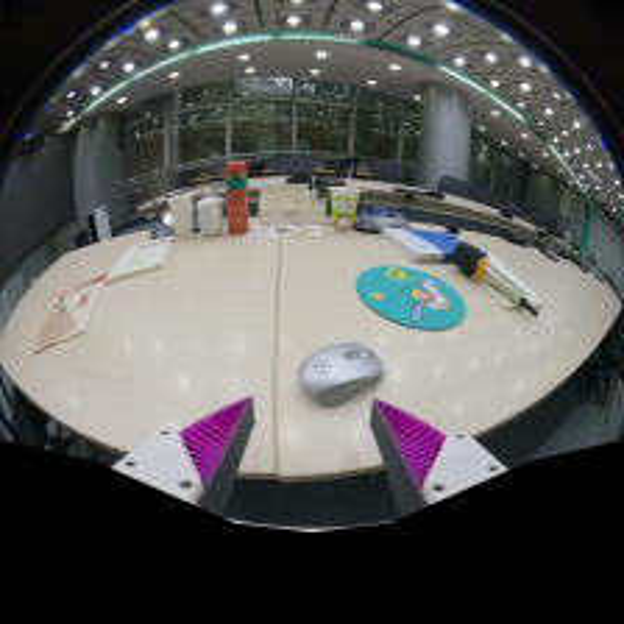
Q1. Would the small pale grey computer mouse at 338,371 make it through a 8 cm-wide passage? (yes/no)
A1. yes

